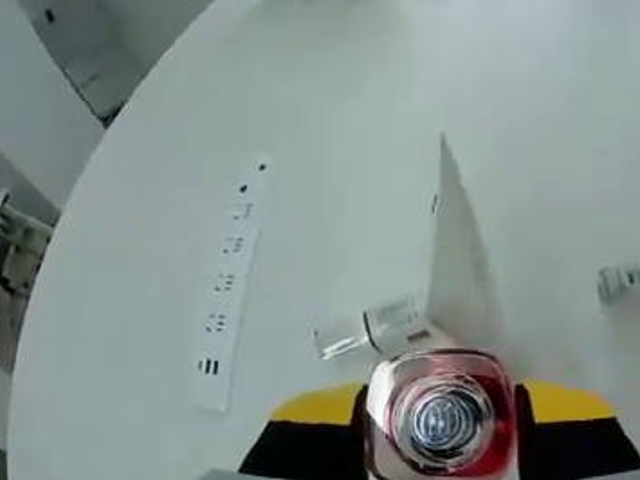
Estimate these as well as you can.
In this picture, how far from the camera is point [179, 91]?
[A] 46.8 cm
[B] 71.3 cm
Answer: B
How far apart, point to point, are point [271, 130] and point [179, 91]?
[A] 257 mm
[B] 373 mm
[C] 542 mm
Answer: B
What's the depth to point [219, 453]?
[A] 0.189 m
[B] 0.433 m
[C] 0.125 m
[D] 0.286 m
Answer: D
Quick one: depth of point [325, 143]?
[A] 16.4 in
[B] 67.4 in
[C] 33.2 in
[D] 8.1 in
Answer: A
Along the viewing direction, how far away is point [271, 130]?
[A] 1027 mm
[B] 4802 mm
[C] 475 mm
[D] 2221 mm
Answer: C
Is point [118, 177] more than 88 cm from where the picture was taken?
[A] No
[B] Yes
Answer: A
